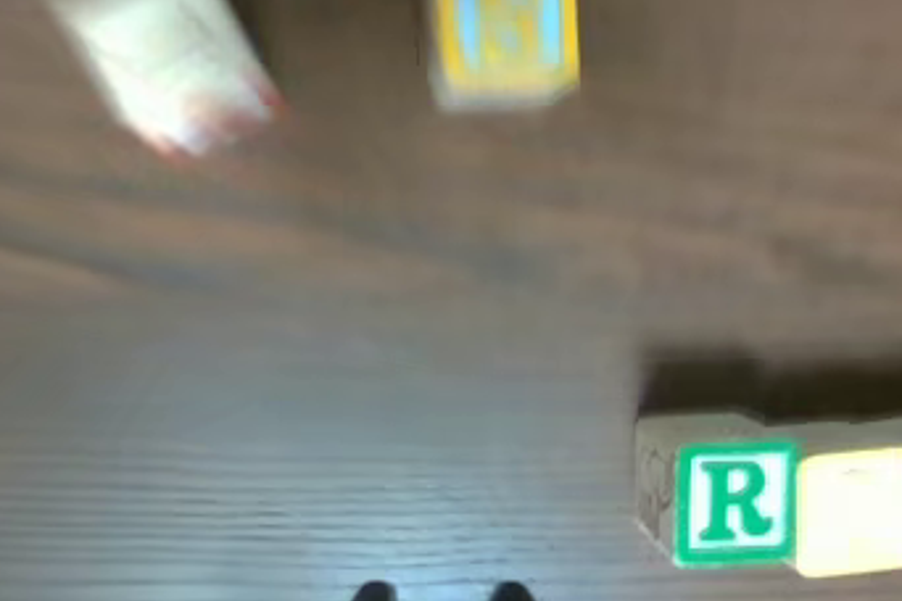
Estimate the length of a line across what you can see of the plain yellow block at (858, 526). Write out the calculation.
Real size ≈ 3.0 cm
Opposite edges: (858, 452), (858, 573)
Size in the image = 573 − 452 = 121 px
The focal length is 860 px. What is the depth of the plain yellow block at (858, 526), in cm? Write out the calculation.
Distance = focal length × real size / size in the image = 860 × 3.0 / 121 = 21.3 cm
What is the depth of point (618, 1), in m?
0.21
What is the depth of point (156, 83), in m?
0.18
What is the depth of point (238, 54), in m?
0.18
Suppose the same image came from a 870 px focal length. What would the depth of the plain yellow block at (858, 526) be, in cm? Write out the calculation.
Distance = focal length × real size / size in the image = 870 × 3.0 / 121 = 21.6 cm
